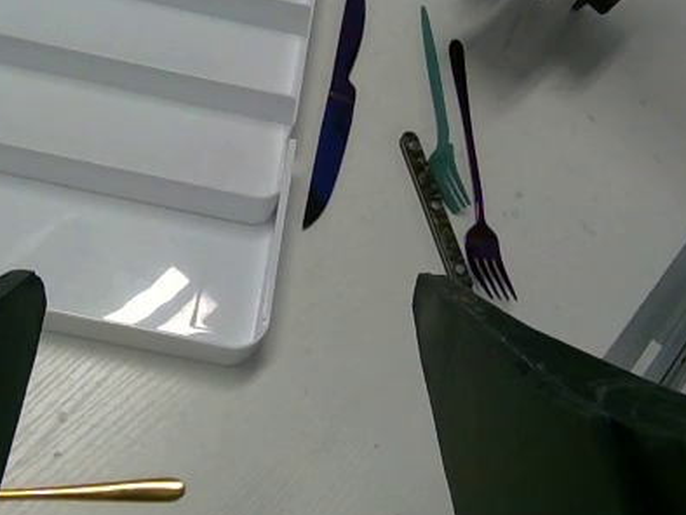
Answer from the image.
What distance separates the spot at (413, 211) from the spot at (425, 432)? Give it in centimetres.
14.2 centimetres

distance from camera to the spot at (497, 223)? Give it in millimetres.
479 millimetres

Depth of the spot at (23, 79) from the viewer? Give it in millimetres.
422 millimetres

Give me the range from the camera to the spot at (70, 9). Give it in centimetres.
45.3 centimetres

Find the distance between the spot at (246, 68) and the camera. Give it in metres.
0.471 metres

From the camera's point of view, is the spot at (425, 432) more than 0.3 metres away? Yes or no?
yes

